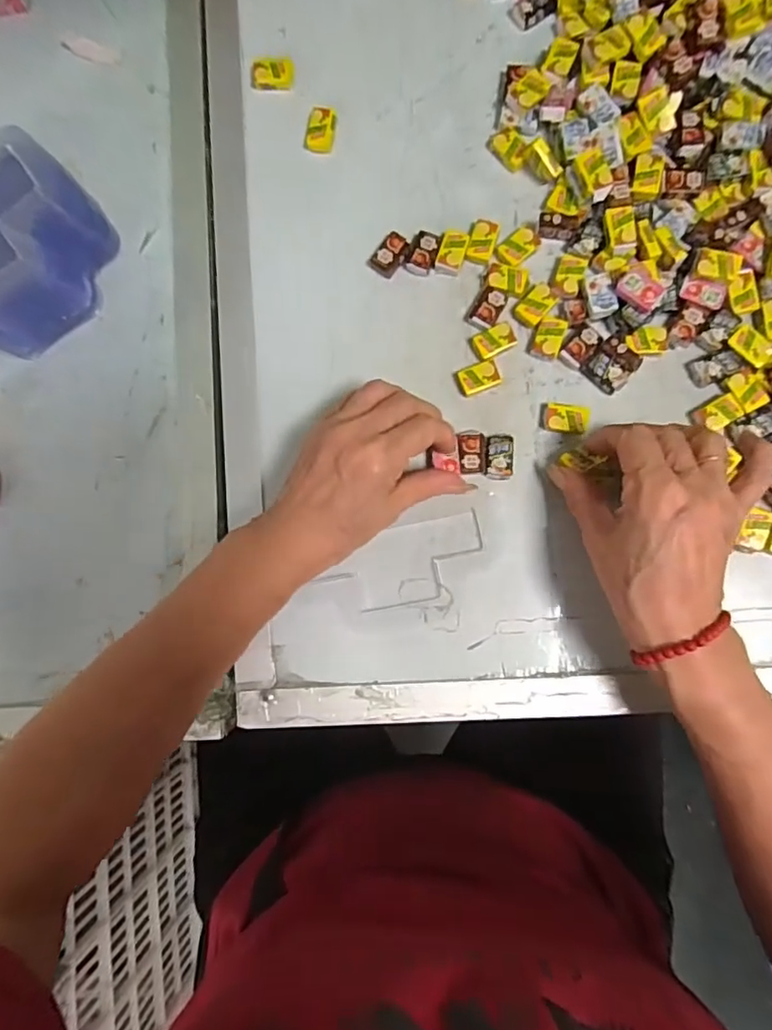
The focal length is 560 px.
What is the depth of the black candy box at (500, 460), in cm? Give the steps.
Endpoints: (500, 434), (498, 479)
Actual size ≈ 2.9 cm
Size in the image = √((500 − 498)² + (479 − 434)²) = 45 px
Depth = focal length × actual size ÷ size in the image = 560 × 2.9 ÷ 45 = 36.1 cm
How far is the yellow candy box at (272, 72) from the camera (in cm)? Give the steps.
Endpoints: (250, 74), (294, 74)
Actual size ≈ 3.1 cm
Size in the image = 294 − 250 = 44 px
Depth = focal length × actual size ÷ size in the image = 560 × 3.1 ÷ 44 = 39.5 cm
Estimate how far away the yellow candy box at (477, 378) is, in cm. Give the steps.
Endpoints: (457, 386), (498, 370)
Actual size ≈ 2.9 cm
Size in the image = √((498 − 457)² + (386 − 370)²) = 44 px
Depth = focal length × actual size ÷ size in the image = 560 × 2.9 ÷ 44 = 36.9 cm
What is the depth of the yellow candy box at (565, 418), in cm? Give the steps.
Endpoints: (540, 416), (589, 422)
Actual size ≈ 3.1 cm
Size in the image = √((589 − 540)² + (422 − 416)²) = 49 px
Depth = focal length × actual size ÷ size in the image = 560 × 3.1 ÷ 49 = 35.4 cm
